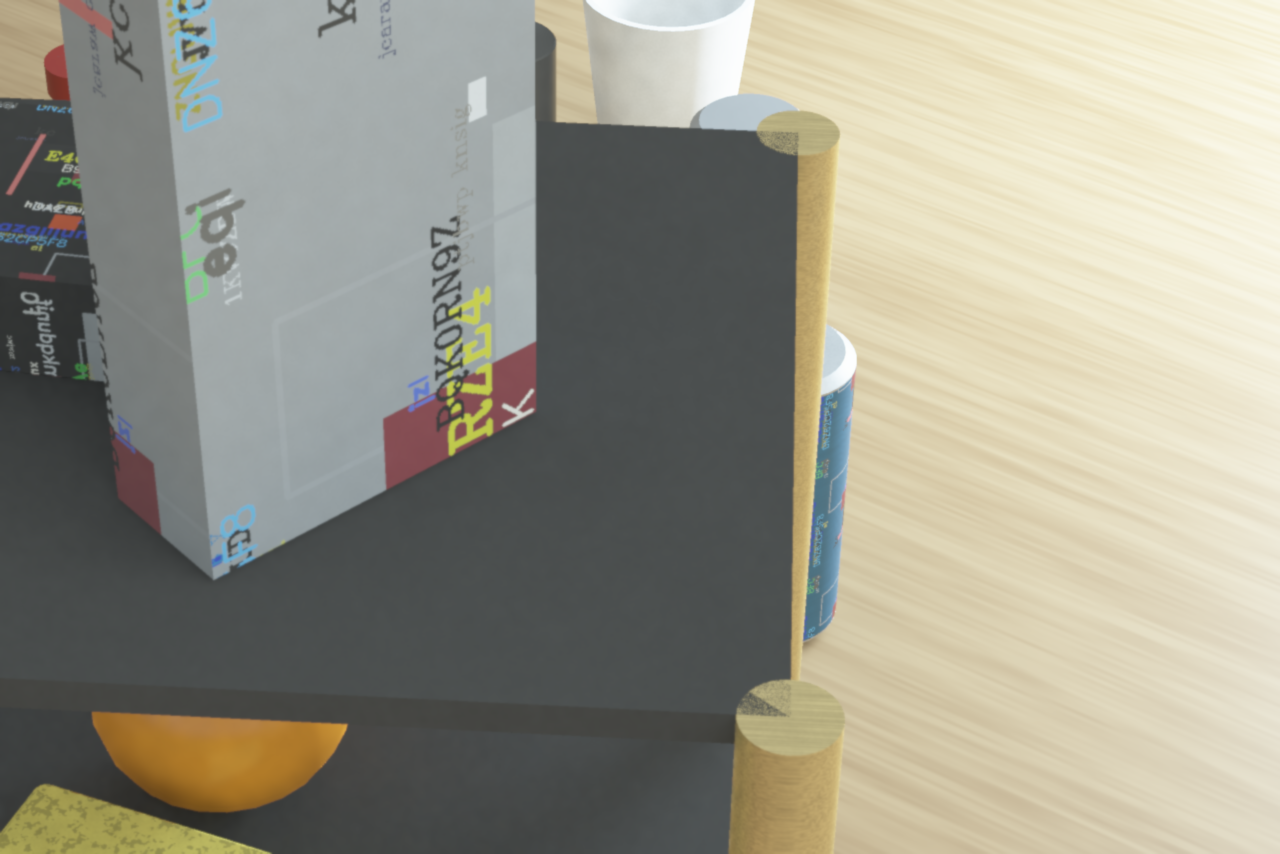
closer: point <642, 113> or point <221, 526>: point <221, 526>
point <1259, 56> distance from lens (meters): 1.53
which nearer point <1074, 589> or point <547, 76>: point <1074, 589>
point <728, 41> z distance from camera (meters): 1.34
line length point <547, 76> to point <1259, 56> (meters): 0.40
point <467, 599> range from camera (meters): 0.60
